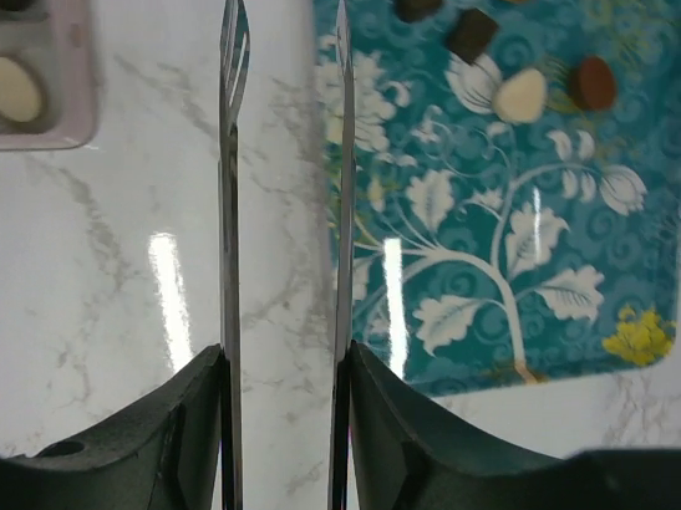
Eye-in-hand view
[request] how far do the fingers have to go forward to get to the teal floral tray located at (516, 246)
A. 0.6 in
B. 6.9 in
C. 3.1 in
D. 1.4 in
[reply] B.
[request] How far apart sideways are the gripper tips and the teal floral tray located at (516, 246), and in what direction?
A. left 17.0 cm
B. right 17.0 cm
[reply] B.
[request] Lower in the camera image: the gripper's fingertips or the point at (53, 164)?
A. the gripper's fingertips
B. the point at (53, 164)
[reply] A.
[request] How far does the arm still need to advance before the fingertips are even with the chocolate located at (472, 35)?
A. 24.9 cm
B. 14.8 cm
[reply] A.
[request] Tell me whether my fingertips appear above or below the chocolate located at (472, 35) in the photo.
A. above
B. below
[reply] B.
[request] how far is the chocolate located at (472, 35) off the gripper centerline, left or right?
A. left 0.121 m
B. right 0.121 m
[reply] B.
